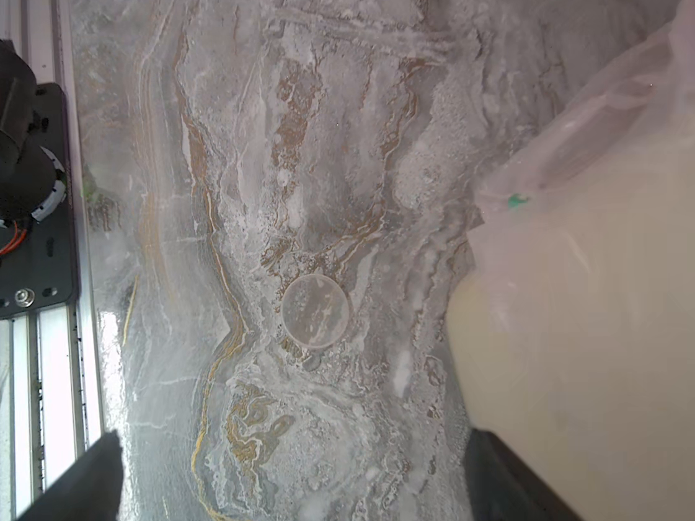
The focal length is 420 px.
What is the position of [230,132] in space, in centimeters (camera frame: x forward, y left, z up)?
(37.5, 11.1, 11.4)

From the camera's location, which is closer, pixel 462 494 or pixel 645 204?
pixel 645 204

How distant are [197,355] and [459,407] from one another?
207 mm

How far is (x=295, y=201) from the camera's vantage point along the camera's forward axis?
1.210ft

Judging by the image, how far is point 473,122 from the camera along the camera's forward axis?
16.82 inches

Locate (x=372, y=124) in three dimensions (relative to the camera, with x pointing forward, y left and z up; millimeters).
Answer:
(405, -23, 125)

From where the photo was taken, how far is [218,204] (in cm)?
35.4

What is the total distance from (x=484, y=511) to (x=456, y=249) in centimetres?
30.4

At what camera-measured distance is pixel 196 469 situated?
299 mm

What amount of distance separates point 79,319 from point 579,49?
55.9 cm

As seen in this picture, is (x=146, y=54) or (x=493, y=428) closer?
(x=493, y=428)

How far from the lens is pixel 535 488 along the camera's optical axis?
8.2 centimetres

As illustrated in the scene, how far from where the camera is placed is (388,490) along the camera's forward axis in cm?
32.3

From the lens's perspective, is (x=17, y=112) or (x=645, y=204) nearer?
(x=645, y=204)

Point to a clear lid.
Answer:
[315,310]

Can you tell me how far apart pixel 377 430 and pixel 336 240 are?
0.143 metres

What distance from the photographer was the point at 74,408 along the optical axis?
292 mm

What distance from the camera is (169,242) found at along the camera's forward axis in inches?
13.25
